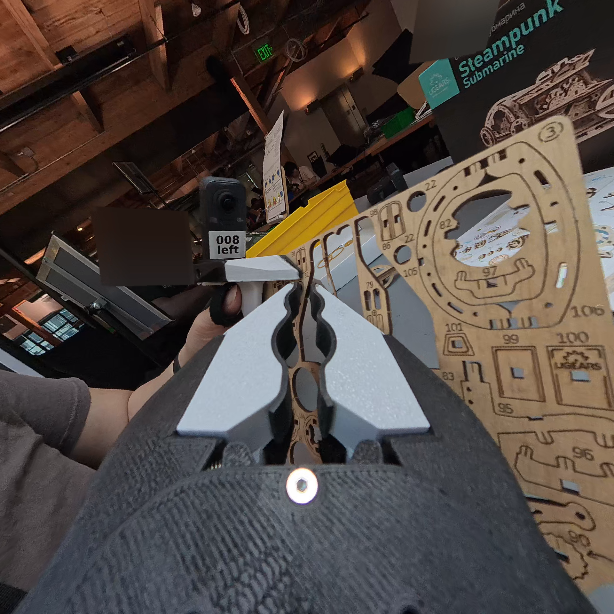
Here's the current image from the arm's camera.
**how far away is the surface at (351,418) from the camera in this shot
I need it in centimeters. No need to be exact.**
7 centimeters

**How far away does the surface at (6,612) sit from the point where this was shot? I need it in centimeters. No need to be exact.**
16 centimeters

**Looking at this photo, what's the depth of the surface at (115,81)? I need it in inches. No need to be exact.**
146 inches

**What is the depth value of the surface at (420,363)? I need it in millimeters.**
83 millimeters

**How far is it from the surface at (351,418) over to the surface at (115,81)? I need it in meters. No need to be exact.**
5.64 meters

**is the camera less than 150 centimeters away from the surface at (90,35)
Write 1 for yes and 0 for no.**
0

